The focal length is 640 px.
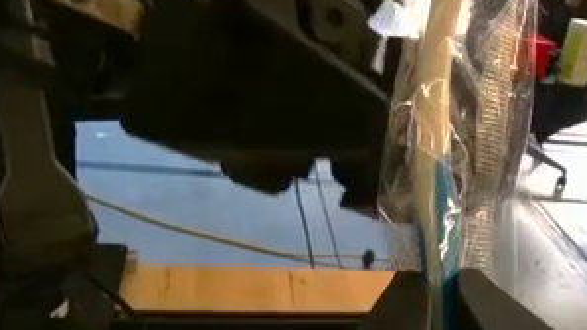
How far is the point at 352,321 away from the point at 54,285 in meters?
0.285

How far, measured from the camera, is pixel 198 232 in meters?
2.532

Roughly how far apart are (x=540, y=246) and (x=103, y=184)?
1.926 metres

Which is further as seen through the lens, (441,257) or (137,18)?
(137,18)

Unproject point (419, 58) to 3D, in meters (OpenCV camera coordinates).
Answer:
(0.021, -0.018, 0.106)

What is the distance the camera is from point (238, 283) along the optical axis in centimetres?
72.3

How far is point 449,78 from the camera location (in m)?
0.106

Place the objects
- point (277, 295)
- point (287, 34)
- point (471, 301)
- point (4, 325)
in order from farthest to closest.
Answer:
point (277, 295)
point (4, 325)
point (287, 34)
point (471, 301)

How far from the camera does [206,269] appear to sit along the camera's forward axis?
2.449 ft

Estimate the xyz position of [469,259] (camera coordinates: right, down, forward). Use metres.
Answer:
(0.028, 0.015, 0.100)

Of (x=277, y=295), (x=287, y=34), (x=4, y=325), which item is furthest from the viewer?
(x=277, y=295)

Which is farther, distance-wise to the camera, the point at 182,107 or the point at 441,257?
the point at 182,107

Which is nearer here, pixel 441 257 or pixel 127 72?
pixel 441 257

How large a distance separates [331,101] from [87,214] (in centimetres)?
42.2

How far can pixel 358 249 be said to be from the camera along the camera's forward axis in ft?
8.344

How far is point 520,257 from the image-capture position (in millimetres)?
2647

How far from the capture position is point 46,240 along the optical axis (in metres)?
0.530

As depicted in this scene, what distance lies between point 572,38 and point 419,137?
2.308 meters

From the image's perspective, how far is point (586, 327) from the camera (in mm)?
2194

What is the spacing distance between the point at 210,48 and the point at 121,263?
577 mm

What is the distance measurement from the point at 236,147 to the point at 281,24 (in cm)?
3.8

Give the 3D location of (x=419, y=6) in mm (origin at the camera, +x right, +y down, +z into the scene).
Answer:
(21, -27, 106)

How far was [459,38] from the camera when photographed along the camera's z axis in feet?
0.350
